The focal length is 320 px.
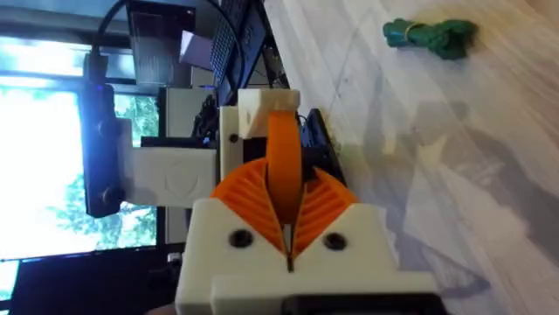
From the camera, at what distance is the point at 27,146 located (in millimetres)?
2858

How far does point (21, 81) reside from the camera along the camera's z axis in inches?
120.35

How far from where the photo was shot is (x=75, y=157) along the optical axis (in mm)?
2955

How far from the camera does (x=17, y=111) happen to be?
2919 millimetres

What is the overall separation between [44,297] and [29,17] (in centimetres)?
274.6

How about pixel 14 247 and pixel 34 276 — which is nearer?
pixel 34 276

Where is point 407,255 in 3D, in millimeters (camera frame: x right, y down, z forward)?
(133, 110, 342)

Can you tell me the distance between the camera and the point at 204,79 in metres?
2.23

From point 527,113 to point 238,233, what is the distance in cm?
22.0

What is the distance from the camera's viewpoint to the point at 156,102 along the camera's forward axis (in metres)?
3.07

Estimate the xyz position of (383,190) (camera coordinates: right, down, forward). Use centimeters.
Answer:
(11.9, 4.4, 37.8)

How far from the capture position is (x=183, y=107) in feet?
9.01

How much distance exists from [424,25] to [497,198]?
16.3 cm

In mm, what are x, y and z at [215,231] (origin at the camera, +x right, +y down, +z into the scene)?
(-30, 35, 142)

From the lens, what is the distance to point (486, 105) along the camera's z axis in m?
0.26

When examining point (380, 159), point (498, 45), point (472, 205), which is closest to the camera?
point (498, 45)

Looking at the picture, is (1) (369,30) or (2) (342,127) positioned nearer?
(1) (369,30)

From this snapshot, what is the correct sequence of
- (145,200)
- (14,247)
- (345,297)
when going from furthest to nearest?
(14,247), (145,200), (345,297)

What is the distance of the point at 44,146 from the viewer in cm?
290.3

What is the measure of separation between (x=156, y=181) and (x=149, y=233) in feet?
9.69

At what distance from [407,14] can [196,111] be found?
8.460 feet

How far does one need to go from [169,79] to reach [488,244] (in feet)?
6.98

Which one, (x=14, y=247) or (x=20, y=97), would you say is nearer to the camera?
(x=14, y=247)
